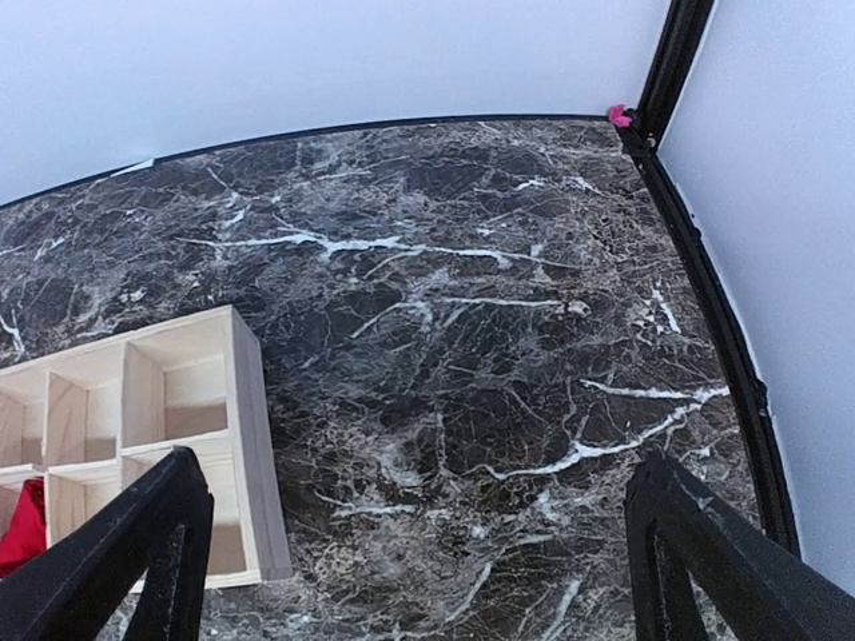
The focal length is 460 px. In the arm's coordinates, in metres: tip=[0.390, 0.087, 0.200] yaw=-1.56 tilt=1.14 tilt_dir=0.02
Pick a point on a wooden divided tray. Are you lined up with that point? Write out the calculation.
Wooden divided tray: pixel (94, 413)
Spot straight below the gripper: (425, 540)
Gap right in the picture ≈ -0.247 m
Gap up in the picture ≈ 0.066 m
Picture right, in the arm's axes = (cos(yaw), sin(yaw)) = (cos(-1.56), sin(-1.56)) = (0.011, -1.000)
Picture up, in the arm's axes = (-sin(yaw), cos(yaw)) = (1.000, 0.011)
Move = gap right × picture right + gap up × picture up = -0.247 × (0.011, -1.000) + 0.066 × (1.000, 0.011) = (0.063, 0.248) m
Goal = tip + move = (0.390, 0.087) + (0.063, 0.248) = (0.453, 0.335) m
Distance to move = √(0.063² + 0.248²) = 0.256 m
Lined up (within 0.02 m)? 0.256 ≥ 0.02, so no
